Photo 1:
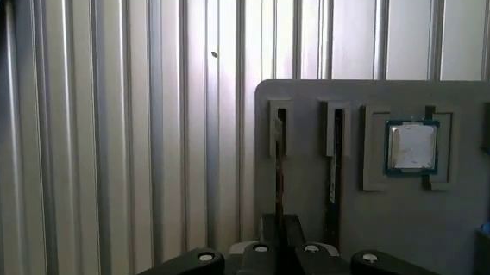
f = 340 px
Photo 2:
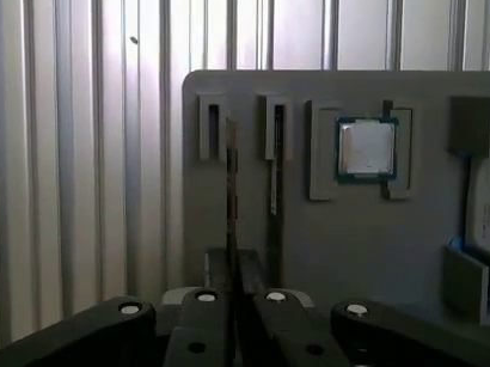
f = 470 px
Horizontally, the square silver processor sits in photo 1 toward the right.
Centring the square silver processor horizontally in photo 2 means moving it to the left.
